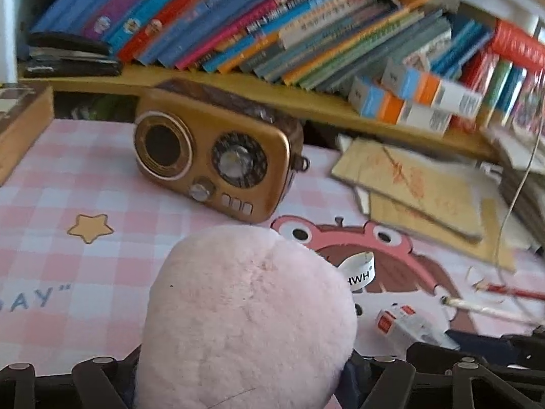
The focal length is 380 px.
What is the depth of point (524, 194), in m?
0.410
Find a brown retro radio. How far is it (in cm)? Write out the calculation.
Location: (226, 150)
Edge pixels: (197, 201), (238, 95)
Span in pixels = sqrt((238 - 197)**2 + (201 - 95)**2) = 114 px
Real span ~ 9.1 cm
Distance from the camera = focal length * real span / span in pixels = 380 * 9.1 / 114 = 30.3 cm
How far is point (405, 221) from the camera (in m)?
0.362
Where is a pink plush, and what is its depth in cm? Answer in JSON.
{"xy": [249, 335], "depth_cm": 10.6}
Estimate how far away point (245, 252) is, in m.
0.116
